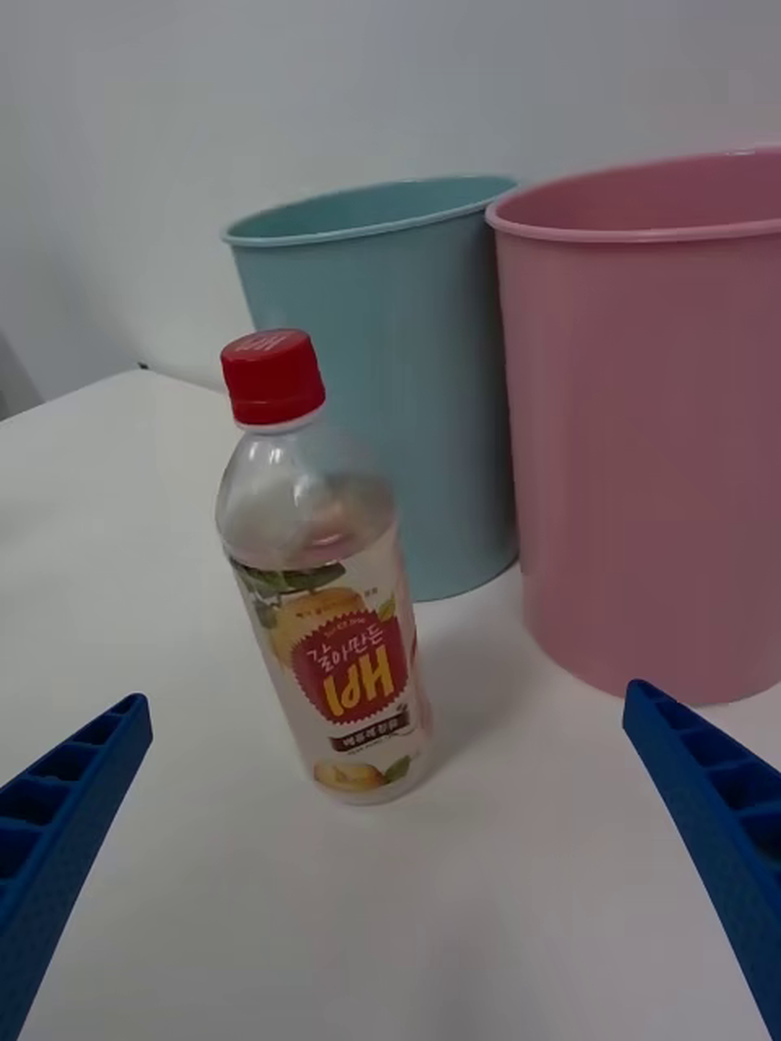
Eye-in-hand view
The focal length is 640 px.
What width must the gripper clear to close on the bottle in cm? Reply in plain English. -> My estimate is 6.0 centimeters.
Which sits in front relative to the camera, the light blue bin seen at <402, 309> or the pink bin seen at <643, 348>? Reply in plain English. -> The pink bin, by the look of it.
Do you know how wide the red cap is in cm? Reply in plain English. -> That'd be about 2.9 centimeters.
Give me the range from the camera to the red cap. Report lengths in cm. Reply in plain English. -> Maybe 19.6 centimeters.
